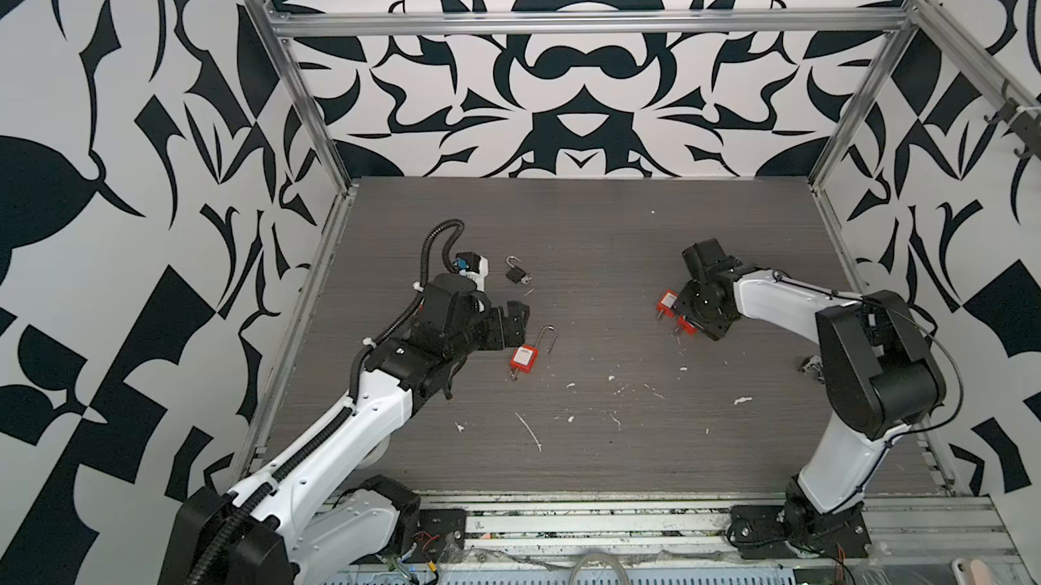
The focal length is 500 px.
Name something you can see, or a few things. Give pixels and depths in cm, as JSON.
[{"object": "small black padlock", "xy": [515, 273], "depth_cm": 106.6}, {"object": "pink small device", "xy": [973, 578], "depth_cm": 68.9}]
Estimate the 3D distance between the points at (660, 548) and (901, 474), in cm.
42.0
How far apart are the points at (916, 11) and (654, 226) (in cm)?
63.8
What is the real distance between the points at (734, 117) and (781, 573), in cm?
88.4
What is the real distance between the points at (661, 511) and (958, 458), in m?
0.526
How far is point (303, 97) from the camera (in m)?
1.076
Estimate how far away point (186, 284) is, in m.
0.775
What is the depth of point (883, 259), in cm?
104.8
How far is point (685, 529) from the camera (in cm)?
76.5
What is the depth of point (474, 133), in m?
1.189
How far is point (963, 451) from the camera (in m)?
0.840
